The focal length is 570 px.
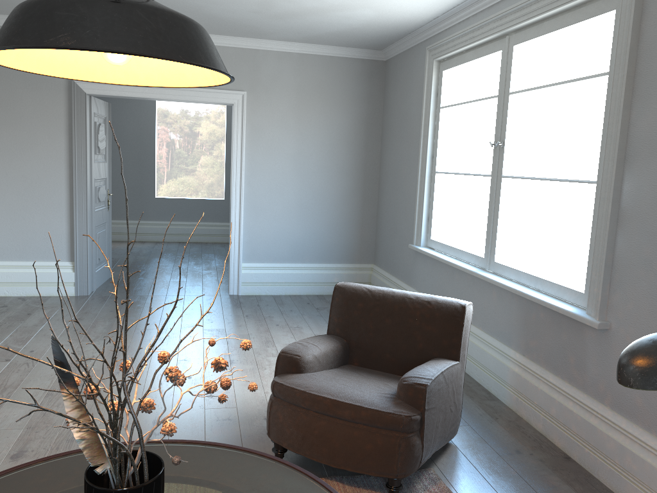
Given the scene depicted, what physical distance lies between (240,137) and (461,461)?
4200 mm

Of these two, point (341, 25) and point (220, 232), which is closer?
point (341, 25)

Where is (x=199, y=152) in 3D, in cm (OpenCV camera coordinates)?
(-275, -193, 1218)

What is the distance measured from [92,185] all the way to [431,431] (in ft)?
15.5

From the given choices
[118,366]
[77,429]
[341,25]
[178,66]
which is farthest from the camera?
[341,25]

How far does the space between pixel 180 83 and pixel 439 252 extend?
3.73 metres

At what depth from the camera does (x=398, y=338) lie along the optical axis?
3101 mm

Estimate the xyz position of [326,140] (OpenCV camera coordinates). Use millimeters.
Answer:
(-18, -1130, 6310)

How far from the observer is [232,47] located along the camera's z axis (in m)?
5.95

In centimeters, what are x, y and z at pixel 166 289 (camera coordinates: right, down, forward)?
(-183, 52, 643)

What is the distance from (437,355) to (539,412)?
0.84 m

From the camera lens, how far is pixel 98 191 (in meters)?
6.22

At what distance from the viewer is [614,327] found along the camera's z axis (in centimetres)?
280

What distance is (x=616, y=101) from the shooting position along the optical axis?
277 cm

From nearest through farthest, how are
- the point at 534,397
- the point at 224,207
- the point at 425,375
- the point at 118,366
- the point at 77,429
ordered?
1. the point at 77,429
2. the point at 425,375
3. the point at 534,397
4. the point at 118,366
5. the point at 224,207

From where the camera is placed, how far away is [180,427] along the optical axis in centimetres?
316

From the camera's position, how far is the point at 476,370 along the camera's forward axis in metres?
4.08

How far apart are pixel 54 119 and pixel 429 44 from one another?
147 inches

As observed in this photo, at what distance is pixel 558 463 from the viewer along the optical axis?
296 cm

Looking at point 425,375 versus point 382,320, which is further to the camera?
point 382,320

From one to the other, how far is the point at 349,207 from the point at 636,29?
404cm

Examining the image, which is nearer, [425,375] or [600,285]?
[425,375]

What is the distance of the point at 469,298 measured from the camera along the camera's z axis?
429 centimetres
